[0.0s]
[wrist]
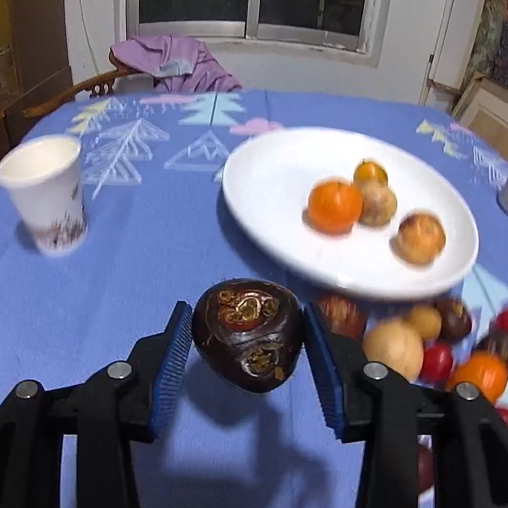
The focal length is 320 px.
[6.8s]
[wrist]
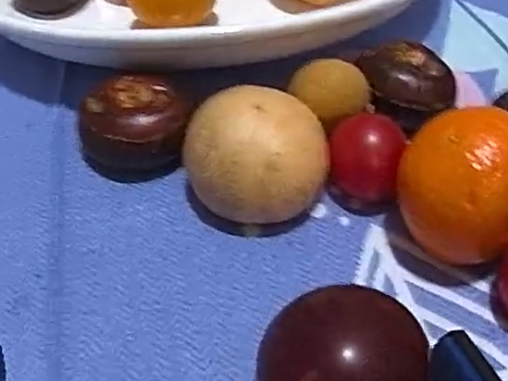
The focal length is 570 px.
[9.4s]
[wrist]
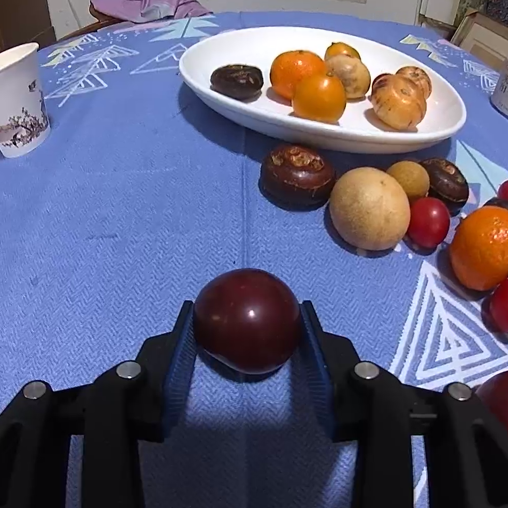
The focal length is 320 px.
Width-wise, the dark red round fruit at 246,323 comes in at 3.8 cm.
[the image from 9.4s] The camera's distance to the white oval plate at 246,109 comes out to 17.6 cm.
